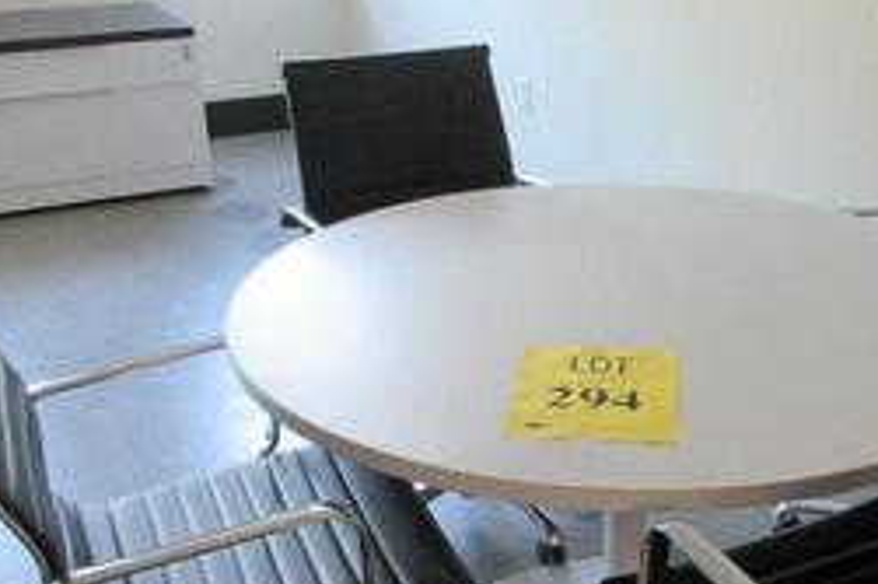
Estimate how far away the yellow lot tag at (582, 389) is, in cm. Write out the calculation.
Endpoints: (507, 394), (680, 397)
Real size ≈ 20.9 cm
Size in the image = √((680 − 507)² + (397 − 394)²) = 173 px
Focal length ≈ 1180 px
Depth = focal length × real size ÷ size in the image = 1180 × 20.9 ÷ 173 = 142.6 cm
